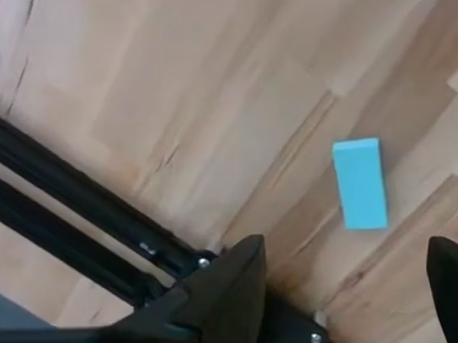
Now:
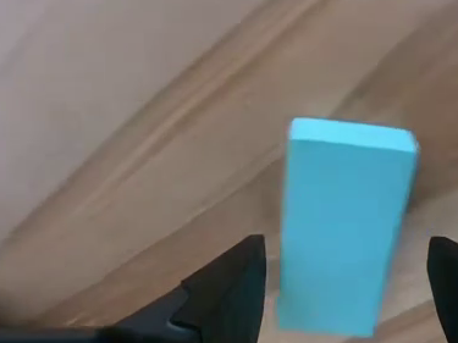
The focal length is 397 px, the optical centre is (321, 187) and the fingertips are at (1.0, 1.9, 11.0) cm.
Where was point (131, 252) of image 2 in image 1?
[284, 211]
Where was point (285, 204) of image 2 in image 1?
[338, 179]
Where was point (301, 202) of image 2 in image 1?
[343, 173]
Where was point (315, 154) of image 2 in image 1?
[343, 154]
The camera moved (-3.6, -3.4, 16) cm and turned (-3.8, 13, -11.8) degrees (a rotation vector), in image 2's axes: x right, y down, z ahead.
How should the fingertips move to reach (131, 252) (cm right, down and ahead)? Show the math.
In image 1: (284, 211)
Lens distortion: small
Corrected for the turn = (284, 211) rotated by (3.8, -13, 11.8) degrees = (189, 167)
Disparity in y = 167 − 252 = -85 px
Pixels from centre = 167 − 187 = -20 px
Depth = (focal length × move down − pixels from centre × move ahead) ÷ disparity = (397 × (-3.4) − (-20) × 16) ÷ (-85) = (-1349.8 − (-320)) ÷ (-85) = -1029.8 ÷ (-85) = 12.1 cm
Right of the camera = (x − centre x) × depth ÷ focal length = (131 − 321) × 12.1 ÷ 397 = -5.8 cm
Down from the camera = (y − centre y) × depth ÷ focal length = (252 − 187) × 12.1 ÷ 397 = 2.0 cm
Offset = (right, down, depth) − fingertips = (-5.8, 2.0, 12.1) − (1.0, 1.9, 11.0) = (-6.8, 0.1, 1.1) cm
Between the fingers? no
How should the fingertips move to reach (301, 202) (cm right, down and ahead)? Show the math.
In image 1: (343, 173)
Lens distortion: too large to triangulate
Estimated depth ≈ 9.7 cm
Right of the camera = (x − centre x) × depth ÷ focal length = (301 − 321) × 9.7 ÷ 397 = -0.5 cm
Down from the camera = (y − centre y) × depth ÷ focal length = (202 − 187) × 9.7 ÷ 397 = 0.4 cm
Offset = (right, down, depth) − fingertips = (-0.5, 0.4, 9.7) − (1.0, 1.9, 11.0) = (-1.5, -1.5, -1.3) cm
Between the fingers? no
